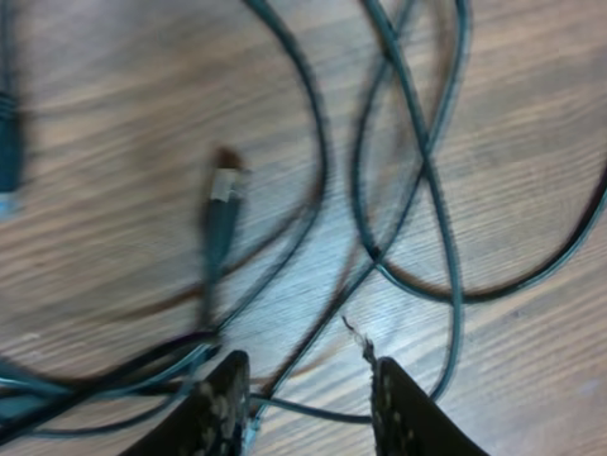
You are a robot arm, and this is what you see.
Question: Please report the distance between the lens and point <182, 61>.
Answer: About 0.144 m.

Question: Depth reading at point <132, 242>?
Answer: About 0.172 m.

Question: Of point <473, 19> and point <123, 347>, which one is farther from the camera?
Answer: Point <123, 347>.

Question: camera to point <593, 86> distance pls
Answer: About 0.165 m.

